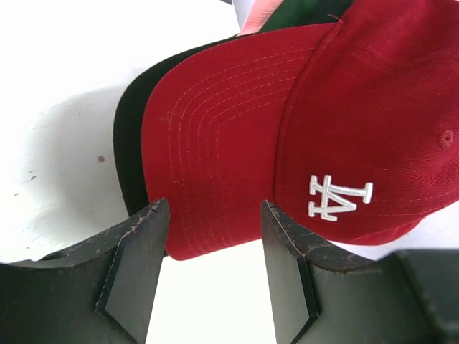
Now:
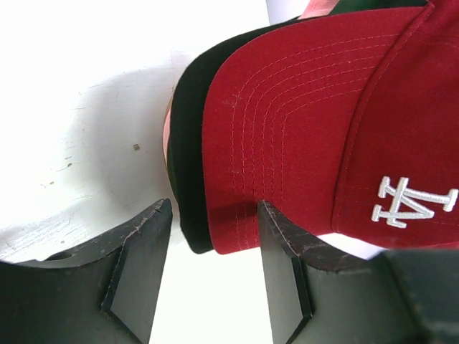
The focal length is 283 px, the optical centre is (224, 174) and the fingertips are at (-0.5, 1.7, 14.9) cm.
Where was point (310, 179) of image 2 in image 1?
[248, 183]
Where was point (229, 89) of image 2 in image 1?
[164, 106]
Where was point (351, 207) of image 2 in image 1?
[289, 205]
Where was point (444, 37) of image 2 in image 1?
[351, 49]
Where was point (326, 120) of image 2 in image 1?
[255, 127]
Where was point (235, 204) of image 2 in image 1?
[179, 211]
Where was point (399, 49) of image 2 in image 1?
[315, 61]
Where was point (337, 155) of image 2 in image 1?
[270, 159]
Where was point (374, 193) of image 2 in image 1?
[306, 191]
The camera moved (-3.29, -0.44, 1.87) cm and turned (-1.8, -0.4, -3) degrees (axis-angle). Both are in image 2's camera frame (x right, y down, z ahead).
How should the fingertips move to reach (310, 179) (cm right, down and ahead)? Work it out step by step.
In image 1: (248, 183)
Lens distortion: small
With the camera's turn undone = (248, 183) rotated by (1.8, 0.4, 3) degrees = (250, 175)
Shift in x = 250 - 310 = -60 px
Pixels from centre = 250 - 224 = 26 px
Depth = (focal length * move right - pixels from centre * move ahead) / shift = (283 * (-3.29) - 26 * 1.87) / (-60) = (-931.07 - 48.62) / (-60) = -979.69 / (-60) = 16.3 cm
Right of the camera = (x - centre x) * depth / focal length = (310 - 224) * 16.3 / 283 = 5.0 cm
Down from the camera = (y - centre y) * depth / focal length = (179 - 174) * 16.3 / 283 = 0.3 cm
From the fingertips = (right, down, depth) - fingertips = (5.0, 0.3, 16.3) - (-0.5, 1.7, 14.9) = (5.5, -1.4, 1.4) cm
Would closing now pinch that exact spot? no
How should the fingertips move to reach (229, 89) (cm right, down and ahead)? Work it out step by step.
In image 1: (164, 106)
Lens distortion: small
With the camera's turn undone = (164, 106) rotated by (1.8, 0.4, 3) degrees = (169, 94)
Shift in x = 169 - 229 = -60 px
Pixels from centre = 169 - 224 = -55 px
Depth = (focal length * move right - pixels from centre * move ahead) / shift = (283 * (-3.29) - (-55) * 1.87) / (-60) = (-931.07 - (-102.85)) / (-60) = -828.22 / (-60) = 13.8 cm
Right of the camera = (x - centre x) * depth / focal length = (229 - 224) * 13.8 / 283 = 0.2 cm
Down from the camera = (y - centre y) * depth / focal length = (89 - 174) * 13.8 / 283 = -4.1 cm
From the fingertips = (right, down, depth) - fingertips = (0.2, -4.1, 13.8) - (-0.5, 1.7, 14.9) = (0.7, -5.8, -1.1) cm
Would closing now pinch that exact spot? no
